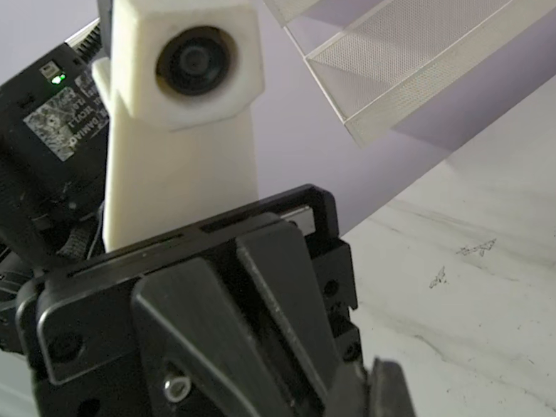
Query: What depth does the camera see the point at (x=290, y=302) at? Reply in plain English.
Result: It's roughly 14 centimeters from the lens.
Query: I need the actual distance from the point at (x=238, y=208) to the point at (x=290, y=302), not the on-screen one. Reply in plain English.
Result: About 5 centimeters, straight-line.
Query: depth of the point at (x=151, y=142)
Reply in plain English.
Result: The depth is 15 centimeters.
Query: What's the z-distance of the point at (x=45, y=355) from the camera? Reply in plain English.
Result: Its depth is about 15 centimeters.
